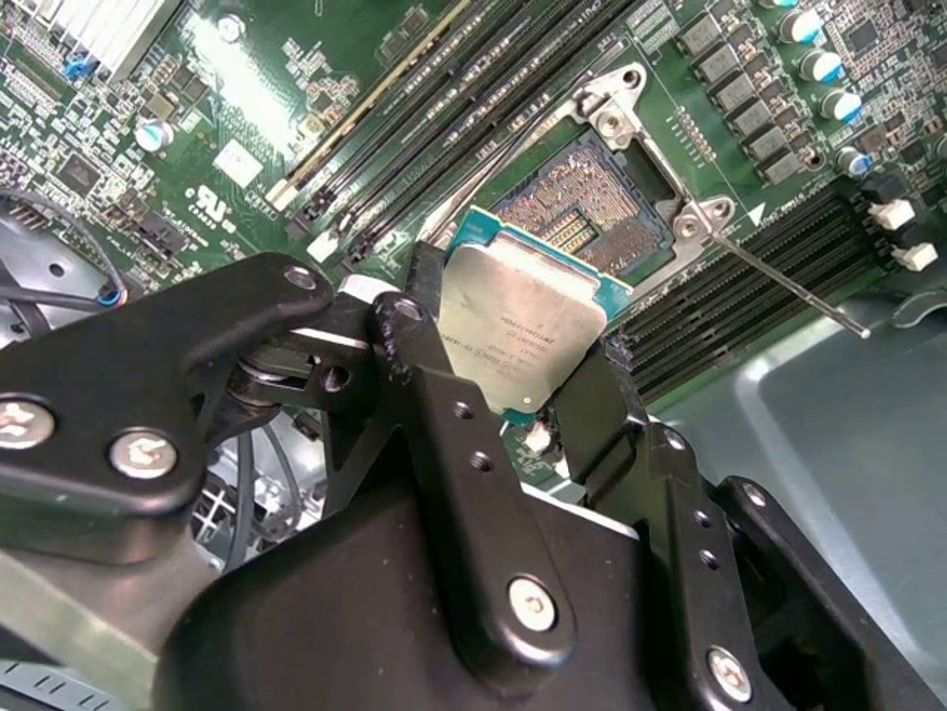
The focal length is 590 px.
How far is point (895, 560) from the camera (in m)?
0.156
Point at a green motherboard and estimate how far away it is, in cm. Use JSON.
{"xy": [253, 104], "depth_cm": 19.0}
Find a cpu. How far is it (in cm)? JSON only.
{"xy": [526, 317], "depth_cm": 14.3}
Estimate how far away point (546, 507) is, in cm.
8.8
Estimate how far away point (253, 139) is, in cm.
19.6
